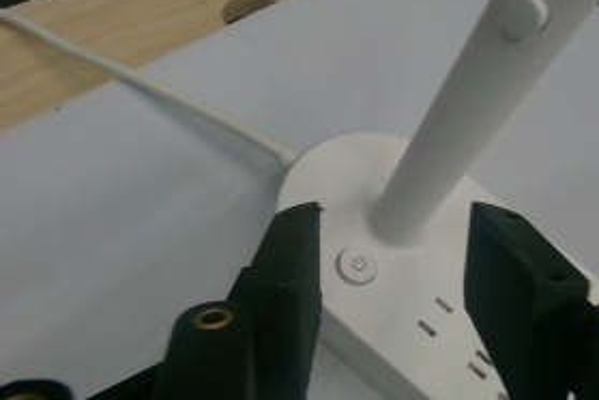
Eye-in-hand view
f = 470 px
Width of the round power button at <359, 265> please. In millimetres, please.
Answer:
The span of the round power button at <359, 265> from edge to edge is 16 millimetres.
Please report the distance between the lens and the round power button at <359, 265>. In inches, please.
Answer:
In camera coordinates, the round power button at <359, 265> has a depth of 7.2 inches.
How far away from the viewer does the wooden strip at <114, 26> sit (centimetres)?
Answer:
In camera coordinates, the wooden strip at <114, 26> has a depth of 28.0 centimetres.
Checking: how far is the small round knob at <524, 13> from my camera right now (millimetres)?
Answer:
The z-distance from the camera to the small round knob at <524, 13> is 102 millimetres.
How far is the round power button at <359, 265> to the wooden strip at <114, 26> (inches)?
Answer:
Between the round power button at <359, 265> and the wooden strip at <114, 26>, the distance is 8.7 inches.
